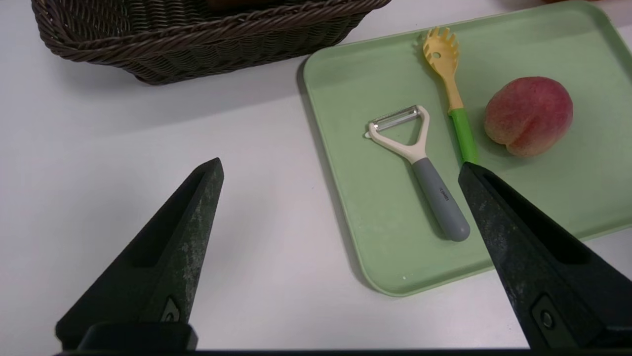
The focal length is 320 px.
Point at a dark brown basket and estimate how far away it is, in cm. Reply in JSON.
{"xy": [148, 49], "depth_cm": 24.5}
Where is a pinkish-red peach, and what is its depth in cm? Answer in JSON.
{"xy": [529, 115], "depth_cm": 28.1}
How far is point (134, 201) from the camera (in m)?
0.31
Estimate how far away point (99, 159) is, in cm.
31.8
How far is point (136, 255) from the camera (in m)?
0.08
